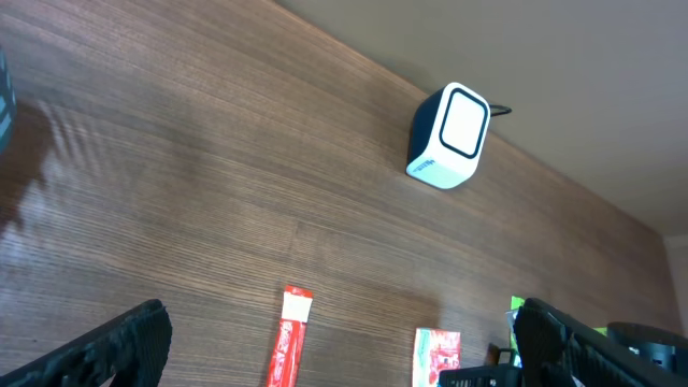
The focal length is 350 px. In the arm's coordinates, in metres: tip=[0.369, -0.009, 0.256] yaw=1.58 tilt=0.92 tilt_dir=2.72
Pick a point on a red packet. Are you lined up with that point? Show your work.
Red packet: pixel (283, 370)
Spot straight below the gripper: (200, 319)
Gap right in the picture ≈ 0.083 m
Gap up in the picture ≈ -0.046 m
Picture right, in the arm's axes = (cos(yaw), sin(yaw)) = (cos(1.58), sin(1.58)) = (-0.009, 1.000)
Picture up, in the arm's axes = (-sin(yaw), cos(yaw)) = (-1.000, -0.009)
Move = gap right · picture right + gap up · picture up = 0.083 · (-0.009, 1.000) + (-0.046) · (-1.000, -0.009) = (0.045, 0.083) m
Goal = tip + move = (0.369, -0.009) + (0.045, 0.083) = (0.414, 0.074) m
Length of the move = √(0.045² + 0.083²) = 0.094 m
Lined up (within 0.02 m)? 0.094 ≥ 0.02, so no
